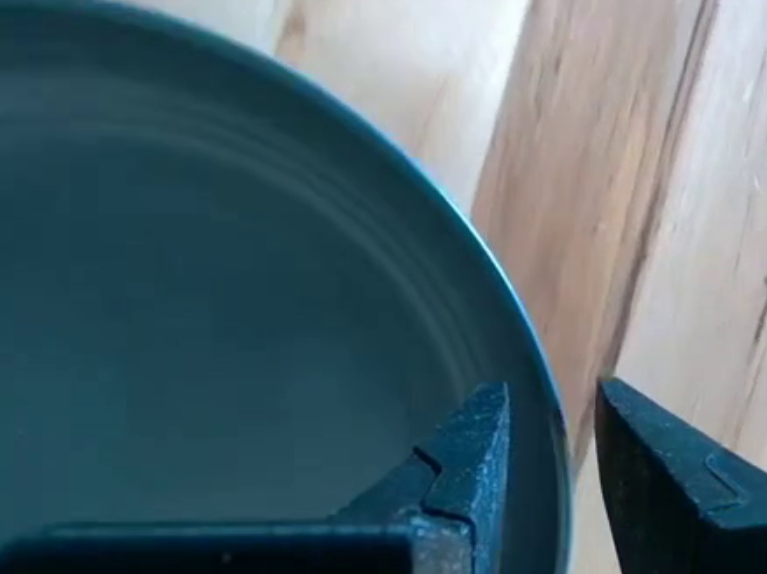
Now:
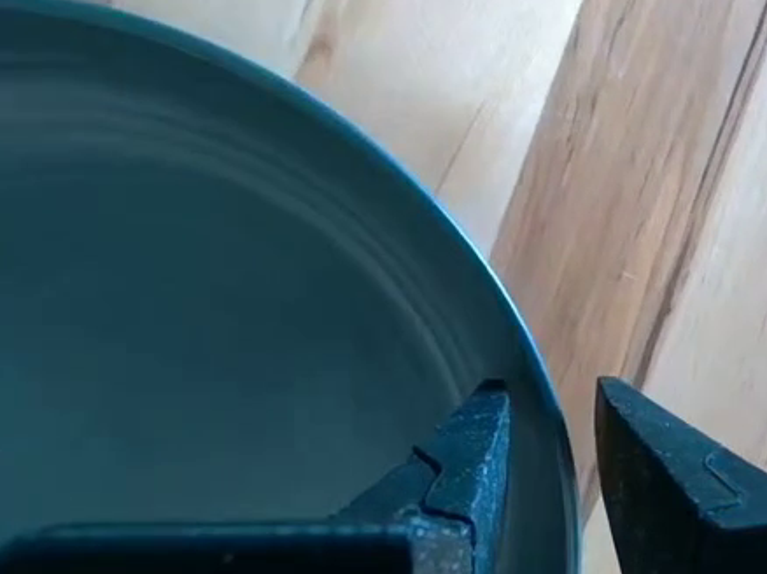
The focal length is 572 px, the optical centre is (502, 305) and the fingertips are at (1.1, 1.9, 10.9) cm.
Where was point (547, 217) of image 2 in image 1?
[520, 178]
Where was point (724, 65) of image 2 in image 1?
[679, 19]
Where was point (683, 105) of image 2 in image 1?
[644, 59]
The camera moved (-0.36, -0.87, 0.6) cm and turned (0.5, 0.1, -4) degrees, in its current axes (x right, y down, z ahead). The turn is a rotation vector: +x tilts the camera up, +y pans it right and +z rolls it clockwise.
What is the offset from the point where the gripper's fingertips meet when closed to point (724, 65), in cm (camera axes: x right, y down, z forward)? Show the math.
Match in image 1: (679, 19)
Lens distortion: small
Without the rotation = (679, 19) rotated by (-0.5, -0.1, 4) degrees = (696, 38)
Parallax in x = 696 - 724 = -28 px
Pixels from centre = 696 - 502 = 194 px
Depth = (focal length × move right - pixels from centre × move ahead) / parallax = (572 × (-0.36) - 194 × 0.6) / (-28) = (-205.92 - 116.4) / (-28) = -322.32 / (-28) = 11.5 cm
Right of the camera = (x - centre x) × depth / focal length = (724 - 502) × 11.5 / 572 = 4.5 cm
Down from the camera = (y - centre y) × depth / focal length = (65 - 305) × 11.5 / 572 = -4.8 cm
From the fingertips = (right, down, depth) - fingertips = (4.5, -4.8, 11.5) - (1.1, 1.9, 10.9) = (3.4, -6.7, 0.6) cm
Would closing now pinch that exact spot? no
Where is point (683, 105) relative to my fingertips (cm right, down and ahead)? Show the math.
Match in image 1: (644, 59)
Lens distortion: small
Without the rotation = (644, 59) rotated by (-0.5, -0.1, 4) degrees = (659, 75)
Parallax in y = 75 - 105 = -30 px
Pixels from centre = 75 - 305 = -230 px
Depth = (focal length × move down - pixels from centre × move ahead) / parallax = (572 × (-0.87) - (-230) × 0.6) / (-30) = (-497.64 - (-138)) / (-30) = -359.64 / (-30) = 12.0 cm
Right of the camera = (x - centre x) × depth / focal length = (683 - 502) × 12.0 / 572 = 3.8 cm
Down from the camera = (y - centre y) × depth / focal length = (105 - 305) × 12.0 / 572 = -4.2 cm
From the fingertips = (right, down, depth) - fingertips = (3.8, -4.2, 12.0) - (1.1, 1.9, 10.9) = (2.7, -6.1, 1.1) cm
Would closing now pinch that exact spot? no
